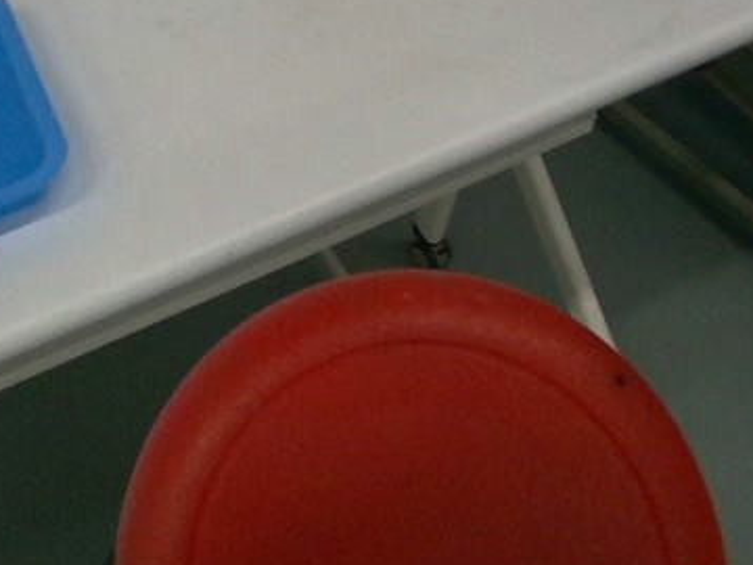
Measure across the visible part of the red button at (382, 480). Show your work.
Real span ≈ 5.1 cm
Endpoints: (130, 480), (703, 480)
Span in pixels = 703 − 130 = 573 px
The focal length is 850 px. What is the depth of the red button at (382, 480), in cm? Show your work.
Distance = focal length × real span ÷ span in pixels = 850 × 5.1 ÷ 573 = 7.6 cm
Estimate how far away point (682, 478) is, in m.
0.07
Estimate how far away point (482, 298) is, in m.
0.08
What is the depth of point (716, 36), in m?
0.58
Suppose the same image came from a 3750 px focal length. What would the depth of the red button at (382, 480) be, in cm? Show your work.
Distance = focal length × real span ÷ span in pixels = 3750 × 5.1 ÷ 573 = 33.4 cm
